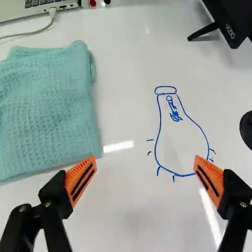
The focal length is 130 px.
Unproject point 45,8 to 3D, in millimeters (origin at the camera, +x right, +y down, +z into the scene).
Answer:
(-188, -280, 325)

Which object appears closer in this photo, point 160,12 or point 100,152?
point 100,152

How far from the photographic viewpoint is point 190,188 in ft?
0.581

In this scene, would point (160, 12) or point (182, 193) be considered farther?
point (160, 12)

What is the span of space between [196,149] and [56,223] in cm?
19.8

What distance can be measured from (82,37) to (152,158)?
0.299 metres

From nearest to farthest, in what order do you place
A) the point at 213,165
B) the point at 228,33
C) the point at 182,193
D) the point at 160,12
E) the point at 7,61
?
1. the point at 213,165
2. the point at 182,193
3. the point at 228,33
4. the point at 7,61
5. the point at 160,12

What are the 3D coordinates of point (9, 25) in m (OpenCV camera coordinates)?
(-0.273, -0.238, 0.329)

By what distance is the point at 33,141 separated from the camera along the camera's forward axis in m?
0.203

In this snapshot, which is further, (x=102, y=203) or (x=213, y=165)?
(x=102, y=203)

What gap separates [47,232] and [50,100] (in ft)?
0.596

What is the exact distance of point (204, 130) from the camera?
0.205 meters

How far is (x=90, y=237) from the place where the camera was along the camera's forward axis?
0.561ft

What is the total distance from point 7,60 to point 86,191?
286 millimetres

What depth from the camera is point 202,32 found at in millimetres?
257

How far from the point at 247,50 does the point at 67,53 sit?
0.387 meters

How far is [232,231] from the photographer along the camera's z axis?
0.237ft

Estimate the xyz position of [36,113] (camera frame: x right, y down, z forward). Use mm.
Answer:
(-137, -19, 215)

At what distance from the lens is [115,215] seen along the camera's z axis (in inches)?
6.96

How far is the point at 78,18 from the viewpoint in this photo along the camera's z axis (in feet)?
1.056

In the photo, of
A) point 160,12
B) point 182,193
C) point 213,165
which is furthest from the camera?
point 160,12

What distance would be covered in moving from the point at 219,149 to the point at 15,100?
34.2 cm

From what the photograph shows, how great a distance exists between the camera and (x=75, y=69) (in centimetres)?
24.4
